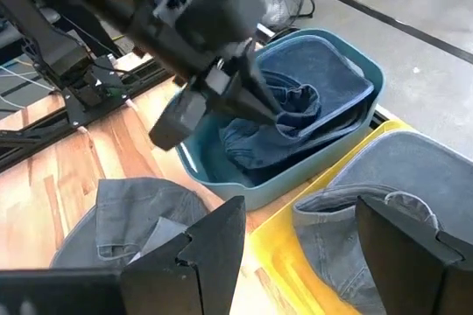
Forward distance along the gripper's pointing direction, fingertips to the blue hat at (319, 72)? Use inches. Something like 13.2 in.
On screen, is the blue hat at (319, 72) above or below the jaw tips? The blue hat at (319, 72) appears above the jaw tips in the image.
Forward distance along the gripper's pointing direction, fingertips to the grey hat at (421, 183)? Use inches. Something like 7.9 in.
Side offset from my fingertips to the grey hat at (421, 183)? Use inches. From here, 6.1 in to the right.
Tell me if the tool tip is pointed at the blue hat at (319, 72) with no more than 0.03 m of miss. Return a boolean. false
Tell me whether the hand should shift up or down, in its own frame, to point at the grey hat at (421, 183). It's down.
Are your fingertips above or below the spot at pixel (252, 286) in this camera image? The fingertips appear above the spot at pixel (252, 286) in the camera image.
